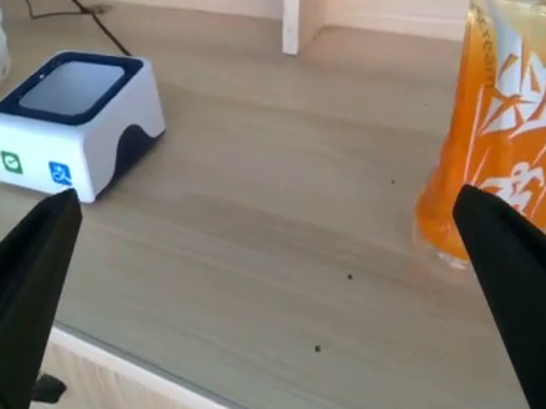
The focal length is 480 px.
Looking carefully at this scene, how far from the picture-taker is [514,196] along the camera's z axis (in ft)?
0.789

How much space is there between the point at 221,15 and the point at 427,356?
53.3 cm

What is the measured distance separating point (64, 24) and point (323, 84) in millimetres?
384

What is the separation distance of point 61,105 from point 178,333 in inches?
7.39

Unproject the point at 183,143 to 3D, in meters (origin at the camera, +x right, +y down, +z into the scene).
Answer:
(-0.074, -0.050, 0.399)

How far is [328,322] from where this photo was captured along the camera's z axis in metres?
0.258

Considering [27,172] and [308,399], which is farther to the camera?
[27,172]

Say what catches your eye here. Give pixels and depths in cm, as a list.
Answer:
- white barcode scanner (74, 124): 31.1 cm
- orange drink bottle (545, 105): 21.2 cm

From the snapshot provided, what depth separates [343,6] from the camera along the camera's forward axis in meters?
0.576

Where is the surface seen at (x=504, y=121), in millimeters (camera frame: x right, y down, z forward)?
(100, -36, 220)

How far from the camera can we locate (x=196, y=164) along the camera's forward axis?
0.375 metres

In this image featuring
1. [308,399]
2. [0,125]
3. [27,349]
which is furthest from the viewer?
[0,125]

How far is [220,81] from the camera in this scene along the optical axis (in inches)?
19.31

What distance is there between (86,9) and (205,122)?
1.241 feet

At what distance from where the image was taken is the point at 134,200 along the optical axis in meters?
0.340

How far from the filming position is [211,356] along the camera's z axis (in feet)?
0.795

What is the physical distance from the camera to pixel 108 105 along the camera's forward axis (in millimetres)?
328

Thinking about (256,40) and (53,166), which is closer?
(53,166)
